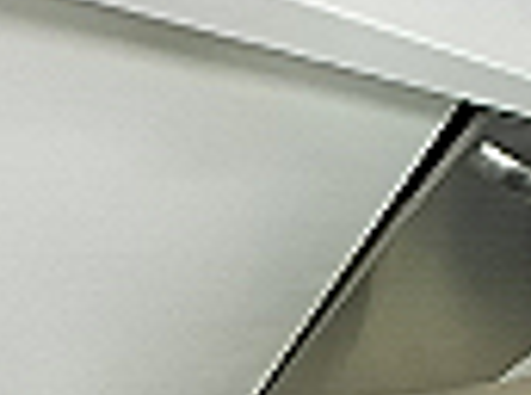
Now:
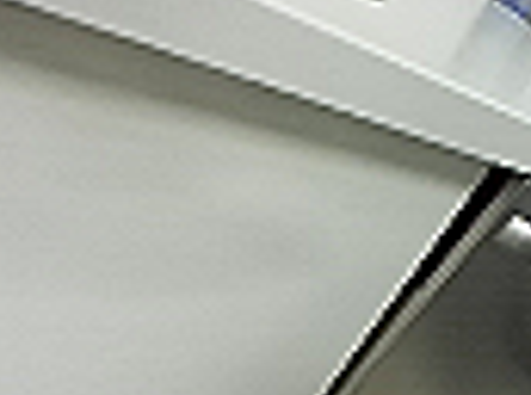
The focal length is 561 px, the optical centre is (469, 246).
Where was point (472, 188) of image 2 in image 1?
[448, 117]
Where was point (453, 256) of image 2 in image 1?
[436, 175]
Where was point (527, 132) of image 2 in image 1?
[488, 72]
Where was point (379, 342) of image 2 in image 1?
[378, 246]
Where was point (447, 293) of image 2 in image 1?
[433, 207]
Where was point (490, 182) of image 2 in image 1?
[466, 112]
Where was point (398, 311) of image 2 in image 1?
[392, 221]
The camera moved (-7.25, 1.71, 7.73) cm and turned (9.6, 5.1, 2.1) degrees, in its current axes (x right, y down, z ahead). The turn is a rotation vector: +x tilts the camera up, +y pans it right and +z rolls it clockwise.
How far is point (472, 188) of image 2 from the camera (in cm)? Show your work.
In image 1: (448, 117)
Lens distortion: small
Without the rotation = (448, 117) rotated by (-9.6, -5.1, -2.1) degrees = (396, 214)
Parallax in x = 396 - 472 = -76 px
Pixels from centre = 396 - 469 = -73 px
Depth = (focal length · move right - pixels from centre · move ahead) / parallax = (561 · (-7.25) - (-73) · 7.73) / (-76) = (-4067.25 - (-564.29)) / (-76) = -3502.96 / (-76) = 46.1 cm
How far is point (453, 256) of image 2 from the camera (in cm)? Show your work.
In image 1: (436, 175)
Lens distortion: small
Without the rotation = (436, 175) rotated by (-9.6, -5.1, -2.1) degrees = (385, 271)
Parallax in x = 385 - 453 = -68 px
Pixels from centre = 385 - 469 = -84 px
Depth = (focal length · move right - pixels from centre · move ahead) / parallax = (561 · (-7.25) - (-84) · 7.73) / (-68) = (-4067.25 - (-649.32)) / (-68) = -3417.93 / (-68) = 50.3 cm
